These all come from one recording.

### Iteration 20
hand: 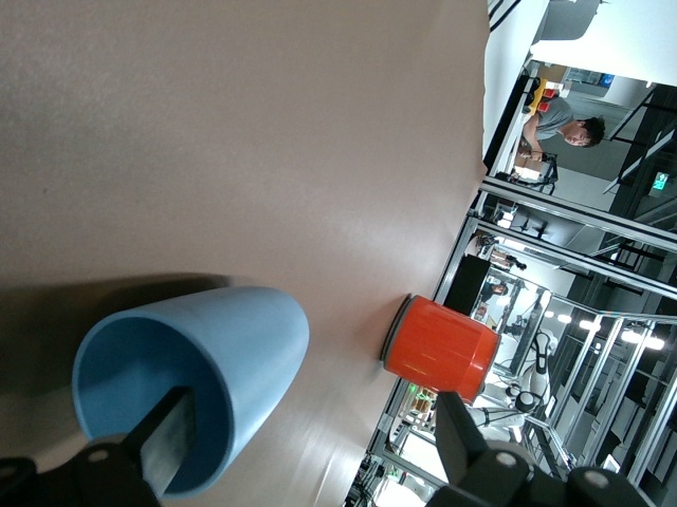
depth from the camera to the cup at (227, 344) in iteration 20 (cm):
16

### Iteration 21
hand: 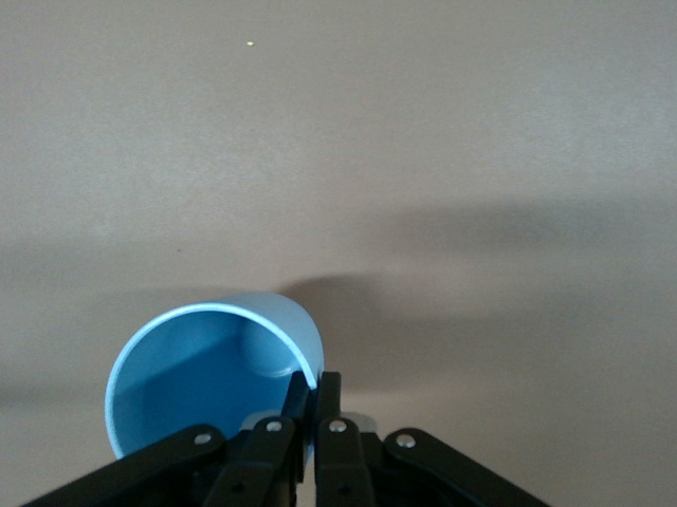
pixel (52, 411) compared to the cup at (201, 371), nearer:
cup at (201, 371)

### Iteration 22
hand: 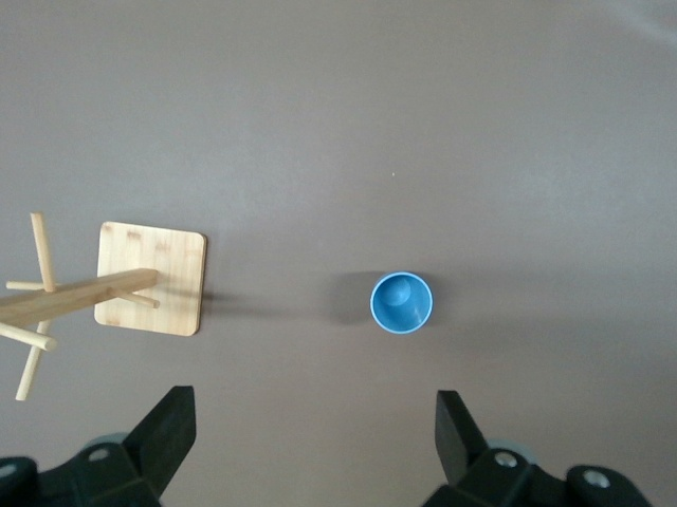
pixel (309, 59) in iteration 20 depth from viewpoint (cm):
24
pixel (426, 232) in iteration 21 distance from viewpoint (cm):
25
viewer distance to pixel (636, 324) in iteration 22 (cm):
62
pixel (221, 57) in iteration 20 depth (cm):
18
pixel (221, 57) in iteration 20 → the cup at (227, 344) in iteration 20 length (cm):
12
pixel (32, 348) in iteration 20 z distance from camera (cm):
15
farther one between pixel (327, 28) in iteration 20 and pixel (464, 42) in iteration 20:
pixel (464, 42) in iteration 20
